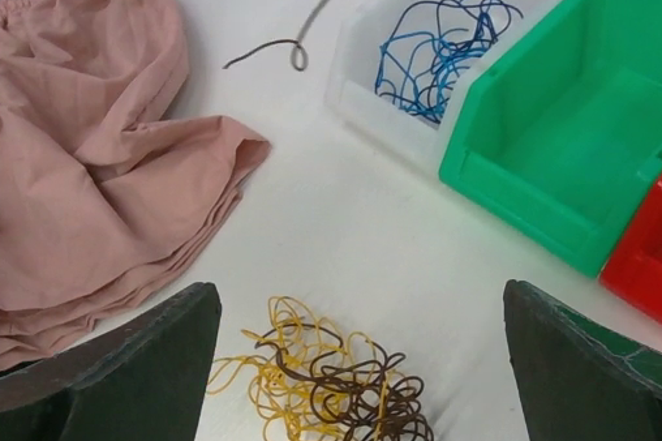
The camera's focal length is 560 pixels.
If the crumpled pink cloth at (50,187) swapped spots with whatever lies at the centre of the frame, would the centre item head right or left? left
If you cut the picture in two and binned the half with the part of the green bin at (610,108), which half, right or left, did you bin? right
